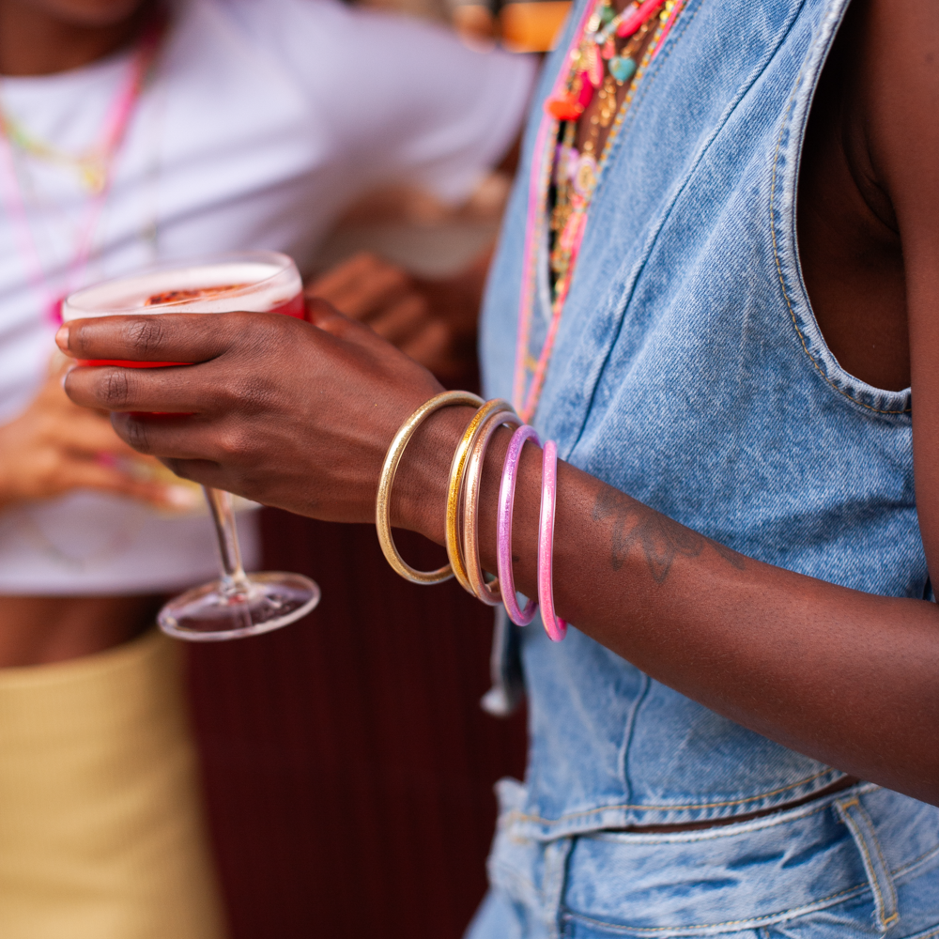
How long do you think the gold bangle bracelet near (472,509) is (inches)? 2.4
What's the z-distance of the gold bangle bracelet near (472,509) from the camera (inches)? 18.3
